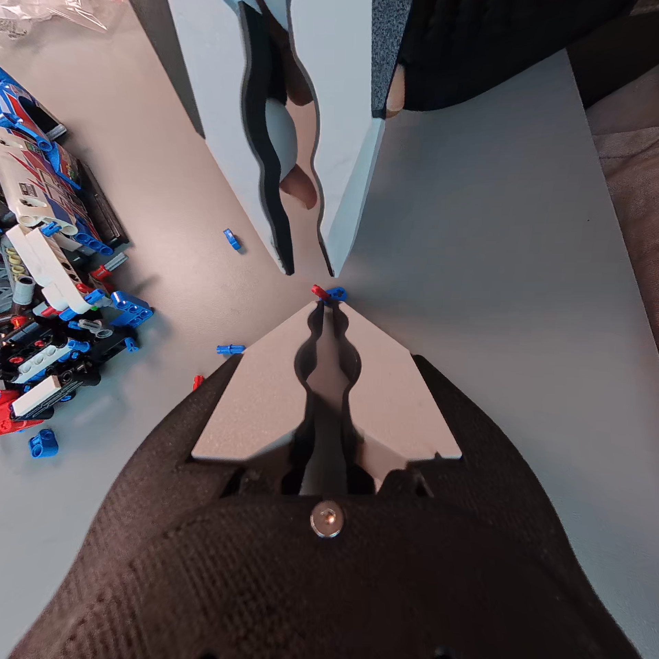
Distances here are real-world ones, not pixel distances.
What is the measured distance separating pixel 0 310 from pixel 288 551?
222mm

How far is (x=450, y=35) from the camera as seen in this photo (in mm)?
171

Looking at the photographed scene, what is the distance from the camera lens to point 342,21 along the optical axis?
81 millimetres

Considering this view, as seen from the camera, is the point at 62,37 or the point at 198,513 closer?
the point at 198,513

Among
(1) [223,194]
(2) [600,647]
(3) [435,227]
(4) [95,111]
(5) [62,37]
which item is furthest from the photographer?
(5) [62,37]

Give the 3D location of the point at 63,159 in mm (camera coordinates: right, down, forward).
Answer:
(-196, -125, 203)

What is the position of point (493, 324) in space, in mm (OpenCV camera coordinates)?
(83, -2, 140)

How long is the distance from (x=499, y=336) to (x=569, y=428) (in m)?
0.048

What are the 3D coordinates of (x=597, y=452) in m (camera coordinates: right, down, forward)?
(0.114, 0.052, 0.118)

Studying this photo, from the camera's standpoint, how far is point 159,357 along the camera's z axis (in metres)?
0.167

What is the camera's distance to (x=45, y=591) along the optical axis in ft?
0.457

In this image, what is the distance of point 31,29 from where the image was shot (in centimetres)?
28.8

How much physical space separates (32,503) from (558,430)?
0.273 meters

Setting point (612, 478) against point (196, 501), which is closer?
point (196, 501)

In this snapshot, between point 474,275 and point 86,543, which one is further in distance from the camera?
point 474,275

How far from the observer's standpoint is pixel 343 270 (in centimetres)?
16.3

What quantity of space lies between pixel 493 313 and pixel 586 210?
3.03 inches

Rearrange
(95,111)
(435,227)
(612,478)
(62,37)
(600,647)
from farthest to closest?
1. (62,37)
2. (95,111)
3. (435,227)
4. (612,478)
5. (600,647)

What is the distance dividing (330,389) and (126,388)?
123 mm

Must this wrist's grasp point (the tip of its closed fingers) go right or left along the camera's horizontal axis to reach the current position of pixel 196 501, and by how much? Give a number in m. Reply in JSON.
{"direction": "left", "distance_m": 0.027}

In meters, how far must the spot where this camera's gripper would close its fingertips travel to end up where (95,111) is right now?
0.292

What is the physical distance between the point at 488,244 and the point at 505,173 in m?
0.049

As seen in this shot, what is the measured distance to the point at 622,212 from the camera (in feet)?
0.516

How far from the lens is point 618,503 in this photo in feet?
0.367

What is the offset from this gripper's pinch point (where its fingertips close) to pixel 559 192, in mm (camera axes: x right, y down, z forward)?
(128, -62, 0)

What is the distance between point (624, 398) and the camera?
0.399 ft

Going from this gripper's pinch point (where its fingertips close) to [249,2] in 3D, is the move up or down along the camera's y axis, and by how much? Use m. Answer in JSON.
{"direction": "up", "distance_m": 0.098}
